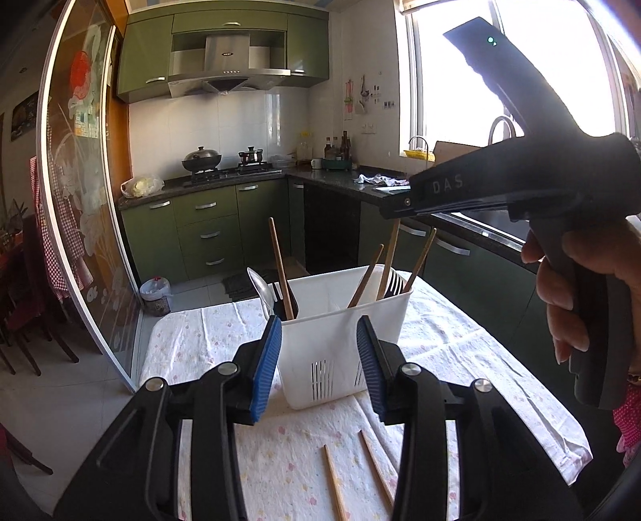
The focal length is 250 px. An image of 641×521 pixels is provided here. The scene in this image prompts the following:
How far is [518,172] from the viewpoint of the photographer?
62 mm

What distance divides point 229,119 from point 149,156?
806 mm

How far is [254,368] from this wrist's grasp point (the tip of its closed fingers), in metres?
0.052

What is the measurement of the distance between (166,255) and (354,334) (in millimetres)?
1803

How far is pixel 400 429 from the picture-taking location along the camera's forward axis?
24.1 cm

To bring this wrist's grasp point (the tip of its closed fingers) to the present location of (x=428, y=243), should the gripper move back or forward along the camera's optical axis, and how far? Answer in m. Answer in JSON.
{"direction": "forward", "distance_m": 0.090}

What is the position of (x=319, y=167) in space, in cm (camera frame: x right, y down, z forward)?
(0.8, -79.9, 197.8)

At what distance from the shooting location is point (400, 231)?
36.21 inches

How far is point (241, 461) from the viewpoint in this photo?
0.202 m

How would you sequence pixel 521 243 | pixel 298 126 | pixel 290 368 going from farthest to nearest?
pixel 298 126, pixel 521 243, pixel 290 368

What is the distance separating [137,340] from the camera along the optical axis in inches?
47.85

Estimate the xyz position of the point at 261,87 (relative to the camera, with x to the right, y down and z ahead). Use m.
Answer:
(-0.529, -1.610, 1.812)

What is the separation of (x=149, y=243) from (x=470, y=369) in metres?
1.907

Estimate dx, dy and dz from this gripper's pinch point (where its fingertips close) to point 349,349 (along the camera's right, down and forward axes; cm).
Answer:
(3.2, 5.3, 10.9)

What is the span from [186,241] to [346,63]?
1.957 m

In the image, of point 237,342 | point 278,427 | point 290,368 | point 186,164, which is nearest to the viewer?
point 290,368

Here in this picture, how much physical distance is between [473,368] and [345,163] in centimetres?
181.2

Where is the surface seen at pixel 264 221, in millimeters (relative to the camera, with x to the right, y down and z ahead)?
(-427, -321, 1895)

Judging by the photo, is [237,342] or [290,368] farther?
[237,342]

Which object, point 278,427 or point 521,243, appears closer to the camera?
point 278,427

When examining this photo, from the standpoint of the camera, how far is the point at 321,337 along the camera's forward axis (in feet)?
0.713

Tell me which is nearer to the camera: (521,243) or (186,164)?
(521,243)

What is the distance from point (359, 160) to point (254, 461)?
201.0cm

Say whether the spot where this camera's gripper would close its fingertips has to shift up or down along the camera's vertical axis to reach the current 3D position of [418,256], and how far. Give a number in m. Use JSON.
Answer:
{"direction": "up", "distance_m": 0.058}

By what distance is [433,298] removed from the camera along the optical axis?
48.2cm

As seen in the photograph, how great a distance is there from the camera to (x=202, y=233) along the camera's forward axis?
168.1cm

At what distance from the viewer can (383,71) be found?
1.336m
